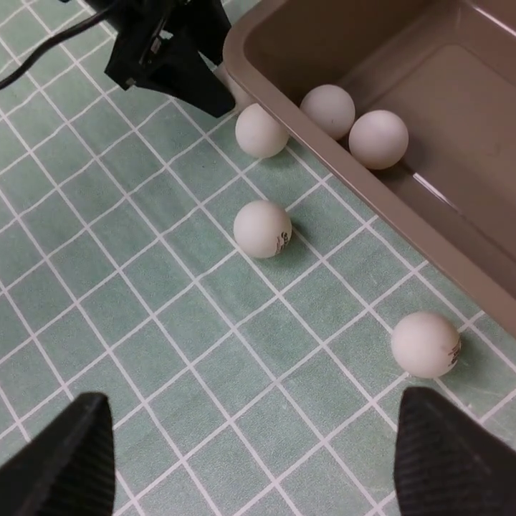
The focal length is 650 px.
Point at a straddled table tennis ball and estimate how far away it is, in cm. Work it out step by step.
Position in the image: (426, 335)
Edge pixels: (391, 345), (460, 345)
Apparent size = 460 − 391 = 69 px
True size ≈ 3.9 cm
Distance = focal length × true size / apparent size = 650 × 3.9 / 69 = 36.7 cm
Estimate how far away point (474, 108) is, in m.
0.469
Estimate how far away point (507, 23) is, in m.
0.487
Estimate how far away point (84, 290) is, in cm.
48.6
